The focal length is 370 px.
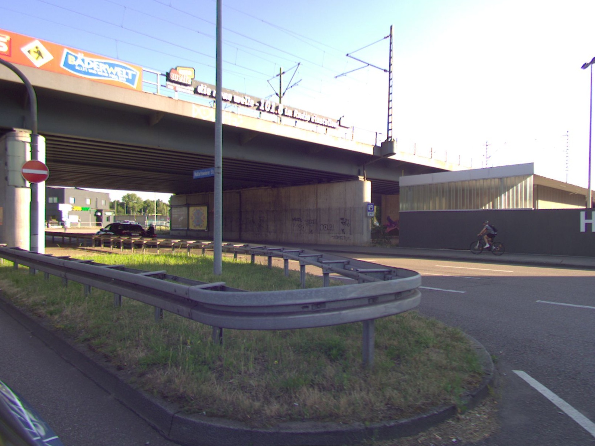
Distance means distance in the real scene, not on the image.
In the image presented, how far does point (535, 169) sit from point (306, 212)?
1640 centimetres

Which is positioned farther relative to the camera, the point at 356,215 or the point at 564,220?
the point at 356,215

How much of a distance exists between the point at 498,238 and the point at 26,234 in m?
21.5

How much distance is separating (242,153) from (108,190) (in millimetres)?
25780

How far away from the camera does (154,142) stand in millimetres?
18543

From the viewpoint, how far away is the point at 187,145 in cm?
1948

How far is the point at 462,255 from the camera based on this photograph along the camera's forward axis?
781 inches

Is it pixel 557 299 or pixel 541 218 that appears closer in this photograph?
pixel 557 299

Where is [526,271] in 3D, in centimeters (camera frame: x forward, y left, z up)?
(1384, -877, -179)

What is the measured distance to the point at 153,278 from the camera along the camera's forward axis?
841 centimetres

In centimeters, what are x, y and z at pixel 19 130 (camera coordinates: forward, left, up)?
(1502, 1085, 353)

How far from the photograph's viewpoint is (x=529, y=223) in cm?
1986

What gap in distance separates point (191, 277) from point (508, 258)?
15845 millimetres

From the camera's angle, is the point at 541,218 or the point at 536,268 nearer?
the point at 536,268

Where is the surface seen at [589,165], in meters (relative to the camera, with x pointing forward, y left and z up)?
(23.46, -19.14, 3.68)

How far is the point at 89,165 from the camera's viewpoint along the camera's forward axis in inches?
994

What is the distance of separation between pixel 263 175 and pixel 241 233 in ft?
30.7

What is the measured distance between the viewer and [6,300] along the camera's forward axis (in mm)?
6959

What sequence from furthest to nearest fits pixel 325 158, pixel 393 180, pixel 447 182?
pixel 393 180 → pixel 325 158 → pixel 447 182

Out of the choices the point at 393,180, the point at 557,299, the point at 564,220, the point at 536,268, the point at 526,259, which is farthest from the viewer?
the point at 393,180

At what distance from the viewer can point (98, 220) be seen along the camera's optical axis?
262ft

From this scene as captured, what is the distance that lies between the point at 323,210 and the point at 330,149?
5662mm

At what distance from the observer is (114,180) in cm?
3141
